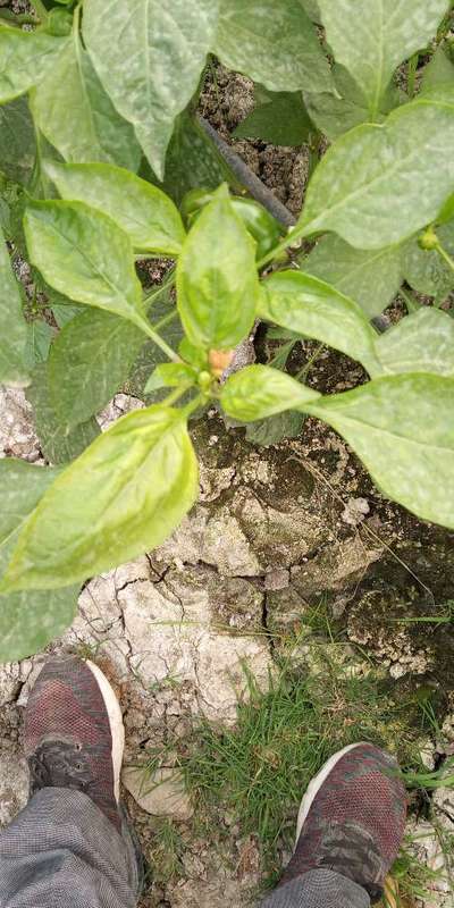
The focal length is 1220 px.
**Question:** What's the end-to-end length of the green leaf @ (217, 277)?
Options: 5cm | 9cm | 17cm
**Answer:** 9cm

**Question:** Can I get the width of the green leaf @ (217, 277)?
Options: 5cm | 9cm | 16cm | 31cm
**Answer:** 5cm

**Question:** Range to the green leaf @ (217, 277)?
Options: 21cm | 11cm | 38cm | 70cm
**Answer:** 70cm

